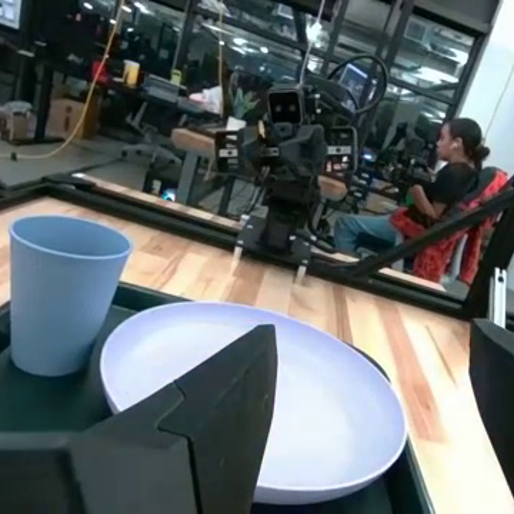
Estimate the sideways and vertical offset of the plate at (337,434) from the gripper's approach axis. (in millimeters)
2 mm to the left / 216 mm down
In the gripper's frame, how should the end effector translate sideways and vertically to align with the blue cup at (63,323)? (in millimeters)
198 mm to the left / 97 mm down
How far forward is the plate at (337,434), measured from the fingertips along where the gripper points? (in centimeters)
~22.2 cm
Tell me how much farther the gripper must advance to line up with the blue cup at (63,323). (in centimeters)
~19.4 cm
